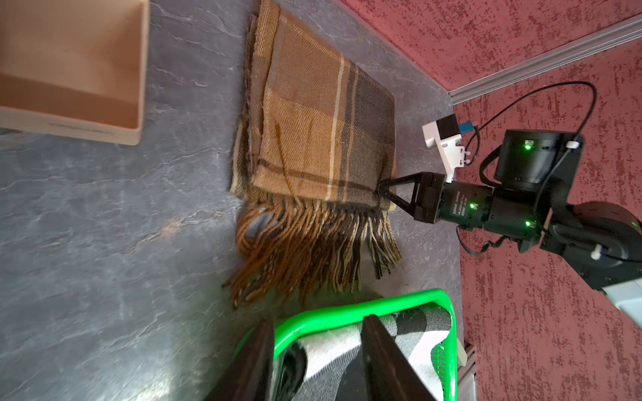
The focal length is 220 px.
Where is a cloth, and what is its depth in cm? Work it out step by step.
Pixel: (315, 144)
Endpoints: (313, 290), (320, 40)
Apparent size = √((320 - 313)² + (290 - 40)²) = 250 px
Real size ≈ 32.6 cm
Distance from the camera = focal length · real size / apparent size = 220 · 32.6 / 250 = 28.7 cm
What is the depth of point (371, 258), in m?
0.401
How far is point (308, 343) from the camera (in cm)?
18.1
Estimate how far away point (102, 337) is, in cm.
17.9
